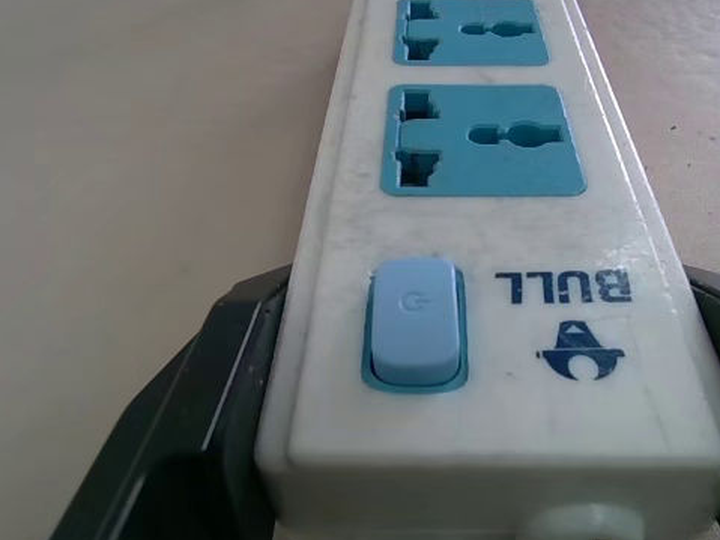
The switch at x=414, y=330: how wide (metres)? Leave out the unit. 0.011
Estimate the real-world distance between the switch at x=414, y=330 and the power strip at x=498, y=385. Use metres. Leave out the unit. 0.012
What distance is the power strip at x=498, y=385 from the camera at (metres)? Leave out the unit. 0.069
